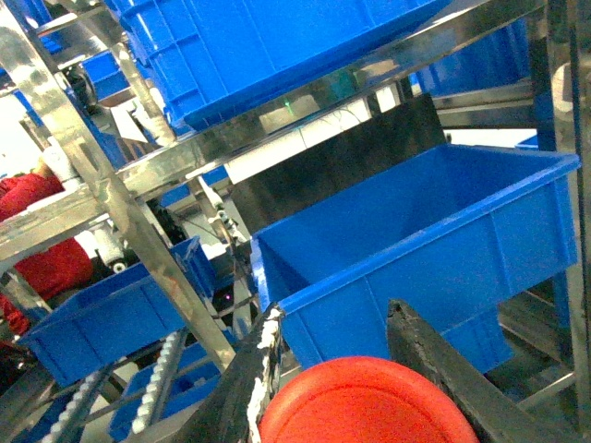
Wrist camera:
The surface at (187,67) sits 0.389 m from the camera.
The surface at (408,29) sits 0.473 m from the camera.
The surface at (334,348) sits 0.453 m from the camera.
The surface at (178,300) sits 0.505 m from the camera.
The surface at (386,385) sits 0.066 m from the camera.
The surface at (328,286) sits 0.422 m from the camera.
